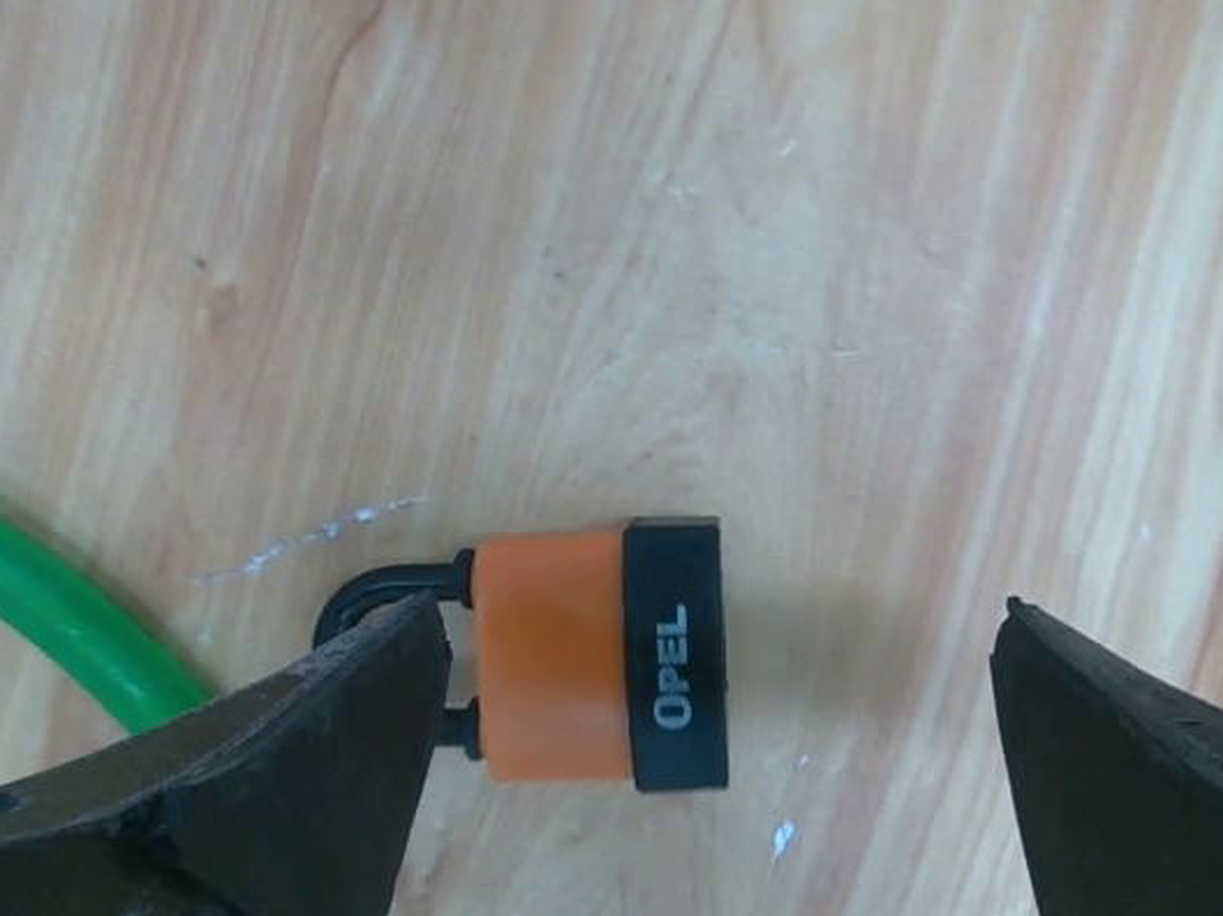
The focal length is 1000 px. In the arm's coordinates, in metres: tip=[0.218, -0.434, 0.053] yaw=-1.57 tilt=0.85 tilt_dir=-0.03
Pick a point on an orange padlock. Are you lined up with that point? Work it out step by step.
Orange padlock: pixel (593, 600)
Where the gripper would land if lowered straight down: (718, 607)
Error right in the image ≈ -0.020 m
Error up in the image ≈ 0.000 m
Image right, in the arm's axes = (cos(yaw), sin(yaw)) = (cos(-1.57), sin(-1.57)) = (0.001, -1.000)
Image up, in the arm's axes = (-sin(yaw), cos(yaw)) = (1.000, 0.001)
Move = error right × image right + error up × image up = -0.020 × (0.001, -1.000) + 0.000 × (1.000, 0.001) = (0.000, 0.020) m
Goal = tip + move = (0.218, -0.434) + (0.000, 0.020) = (0.218, -0.414) m
Distance to move = √(0.000² + 0.020²) = 0.02000 m
Lined up (within 0.02 m)? 0.02000 ≥ 0.02, so no
